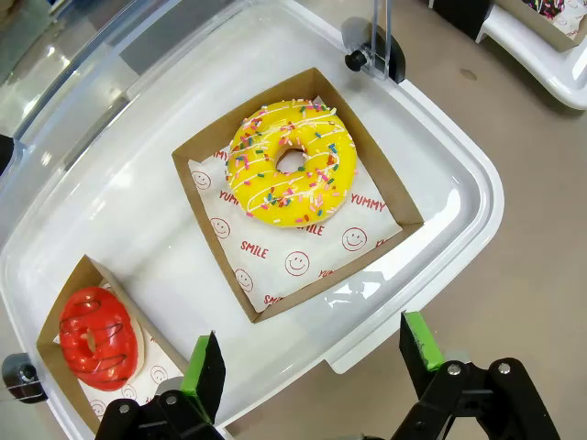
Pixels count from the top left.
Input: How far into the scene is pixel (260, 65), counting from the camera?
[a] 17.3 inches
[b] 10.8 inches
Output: [b]
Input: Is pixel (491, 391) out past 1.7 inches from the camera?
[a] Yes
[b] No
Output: [a]
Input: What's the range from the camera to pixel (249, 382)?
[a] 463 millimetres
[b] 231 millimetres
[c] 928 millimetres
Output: [b]
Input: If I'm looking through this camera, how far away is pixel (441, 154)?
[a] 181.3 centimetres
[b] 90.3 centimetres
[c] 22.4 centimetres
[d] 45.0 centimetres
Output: [c]
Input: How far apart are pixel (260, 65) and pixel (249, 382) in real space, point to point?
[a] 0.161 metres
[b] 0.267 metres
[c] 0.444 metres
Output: [b]
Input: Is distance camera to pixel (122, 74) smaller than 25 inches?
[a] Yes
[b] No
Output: [a]
